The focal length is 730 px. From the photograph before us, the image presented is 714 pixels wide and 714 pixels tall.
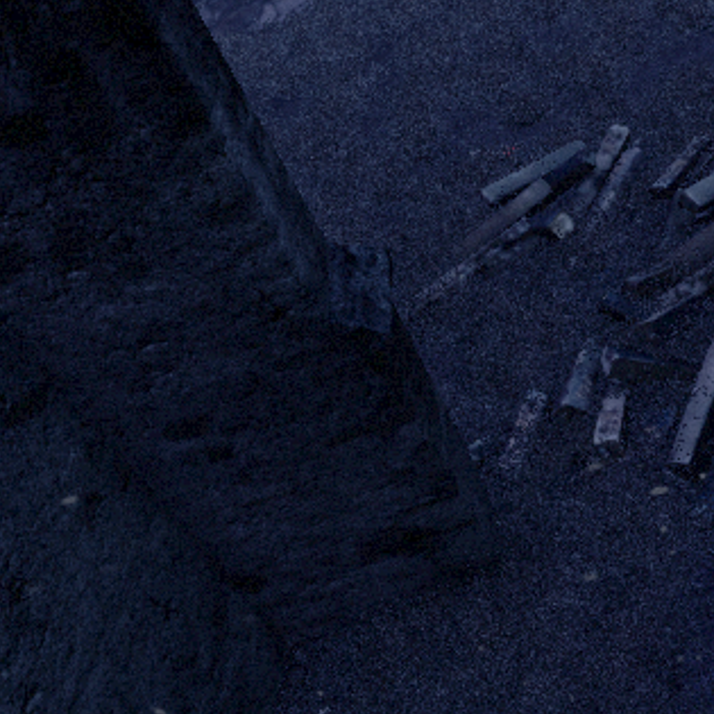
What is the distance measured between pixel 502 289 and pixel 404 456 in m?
2.95

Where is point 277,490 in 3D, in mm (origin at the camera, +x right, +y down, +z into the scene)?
(-342, 597, 3501)

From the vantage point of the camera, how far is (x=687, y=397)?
450cm

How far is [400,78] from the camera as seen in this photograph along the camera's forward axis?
10861 millimetres

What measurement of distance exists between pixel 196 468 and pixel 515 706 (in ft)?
6.12

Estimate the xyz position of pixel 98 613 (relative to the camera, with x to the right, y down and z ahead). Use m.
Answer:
(-0.98, 0.97, 3.08)

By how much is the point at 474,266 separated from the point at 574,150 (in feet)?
6.35

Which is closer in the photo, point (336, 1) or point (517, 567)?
point (517, 567)

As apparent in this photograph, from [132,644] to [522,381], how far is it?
311 cm

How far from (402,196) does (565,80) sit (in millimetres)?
2609

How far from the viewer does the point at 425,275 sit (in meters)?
6.32

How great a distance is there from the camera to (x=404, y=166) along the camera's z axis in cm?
845

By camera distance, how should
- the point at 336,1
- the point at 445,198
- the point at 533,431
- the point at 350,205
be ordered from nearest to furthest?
the point at 533,431 → the point at 445,198 → the point at 350,205 → the point at 336,1

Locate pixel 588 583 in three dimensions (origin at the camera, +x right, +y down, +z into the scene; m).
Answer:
(1.24, 1.18, 3.86)

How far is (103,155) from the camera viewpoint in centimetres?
236

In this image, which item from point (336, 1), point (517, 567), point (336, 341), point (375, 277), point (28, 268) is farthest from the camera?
point (336, 1)

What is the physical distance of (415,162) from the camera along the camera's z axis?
8311mm

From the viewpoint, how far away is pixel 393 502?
11.9 feet

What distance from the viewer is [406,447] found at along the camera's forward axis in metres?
3.39

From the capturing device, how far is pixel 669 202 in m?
5.83

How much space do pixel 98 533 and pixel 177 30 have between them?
196 centimetres

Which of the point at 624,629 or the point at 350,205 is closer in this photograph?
the point at 624,629

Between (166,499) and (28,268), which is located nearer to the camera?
(28,268)
